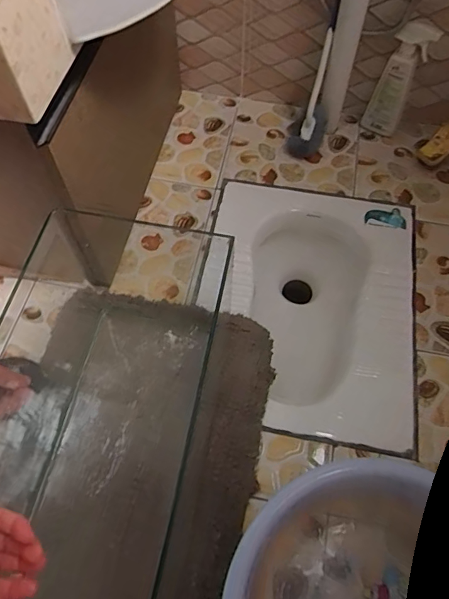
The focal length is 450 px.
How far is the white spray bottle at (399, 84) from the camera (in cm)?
98.4
